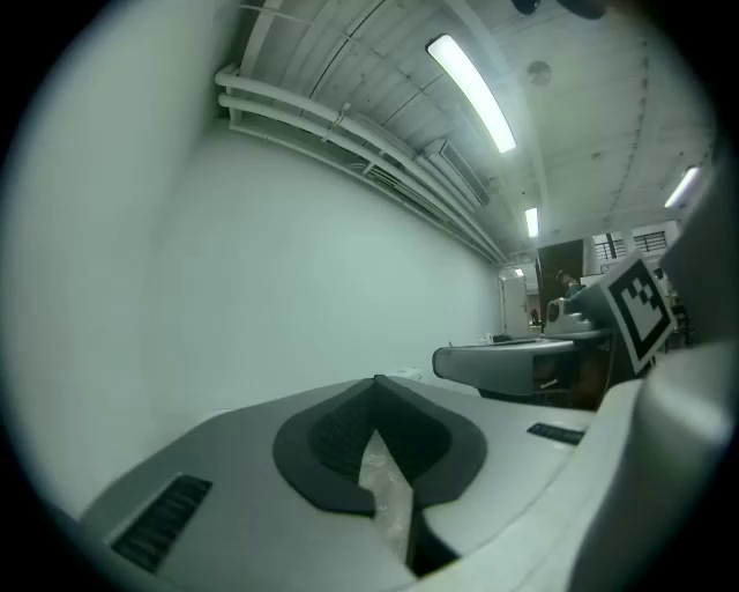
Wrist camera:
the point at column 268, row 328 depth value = 94.6 cm.
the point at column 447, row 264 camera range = 232.7 cm.
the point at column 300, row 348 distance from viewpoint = 105.0 cm.
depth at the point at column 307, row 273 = 113.3 cm.
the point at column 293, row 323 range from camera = 104.4 cm.
